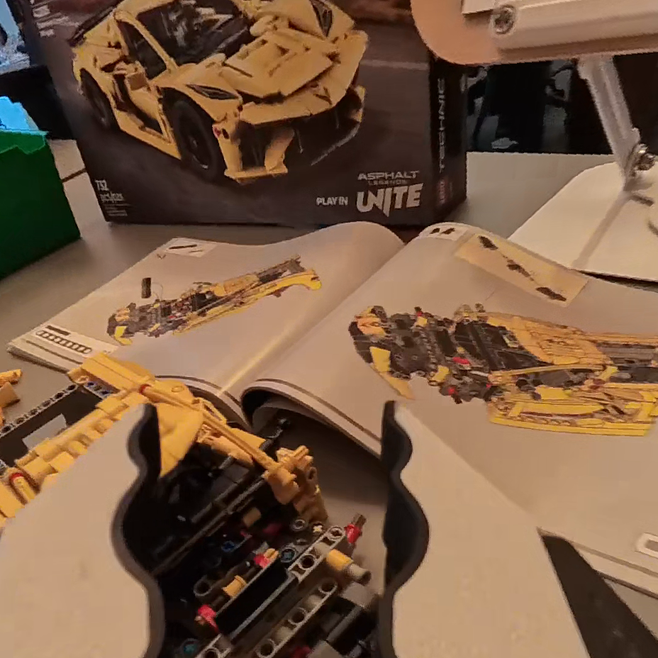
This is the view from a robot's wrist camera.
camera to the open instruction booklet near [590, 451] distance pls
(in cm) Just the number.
25.4
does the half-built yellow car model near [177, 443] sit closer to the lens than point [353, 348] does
Yes.
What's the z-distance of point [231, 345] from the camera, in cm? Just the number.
34.3
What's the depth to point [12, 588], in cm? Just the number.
7.1
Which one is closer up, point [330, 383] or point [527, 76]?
point [330, 383]
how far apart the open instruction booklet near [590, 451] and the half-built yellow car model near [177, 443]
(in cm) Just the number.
17.7
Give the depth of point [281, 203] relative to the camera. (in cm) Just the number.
54.0
